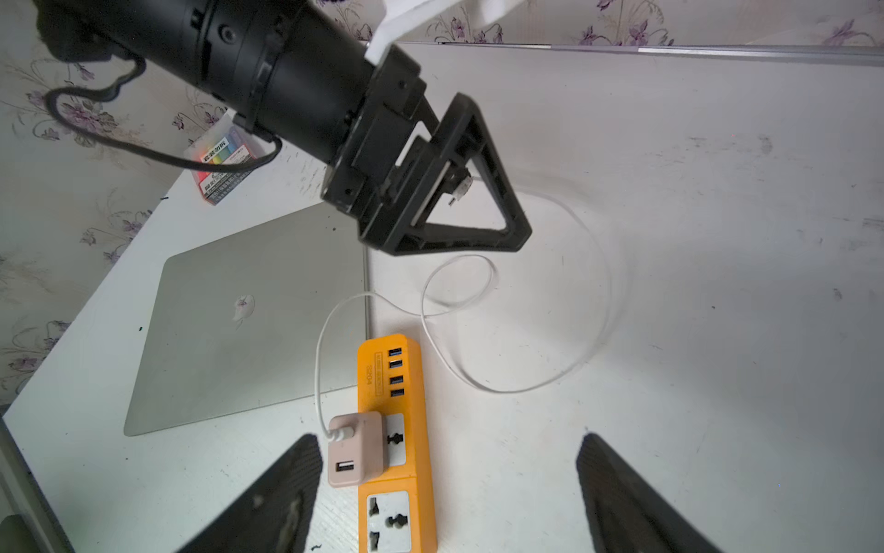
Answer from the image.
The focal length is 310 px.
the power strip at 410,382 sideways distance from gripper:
left 3 cm
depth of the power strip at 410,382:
27 cm
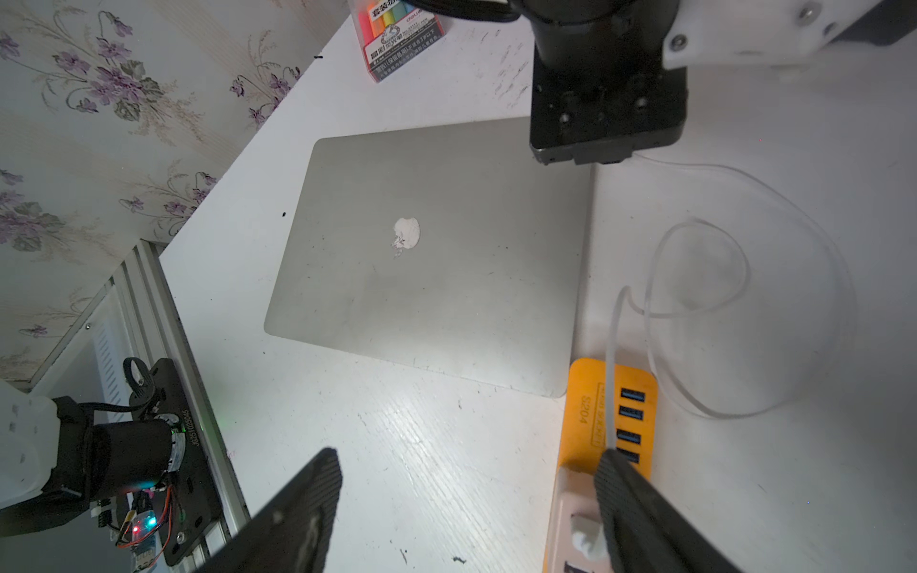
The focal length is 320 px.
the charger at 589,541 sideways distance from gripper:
right 6 cm
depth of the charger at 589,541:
14 cm
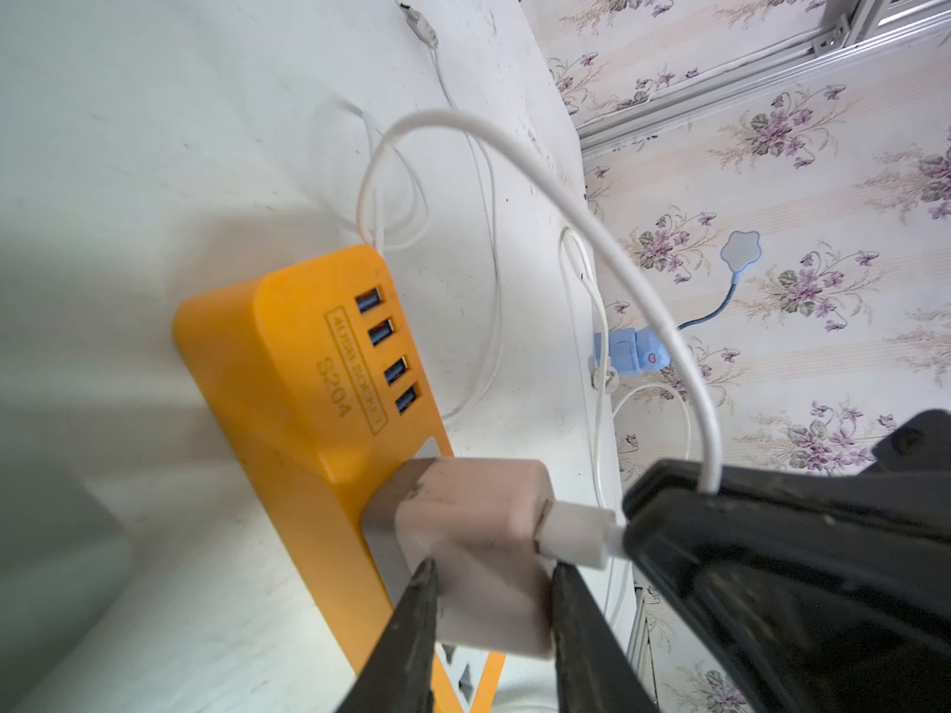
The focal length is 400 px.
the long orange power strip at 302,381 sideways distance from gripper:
left 4 cm
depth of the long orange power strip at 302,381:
9 cm
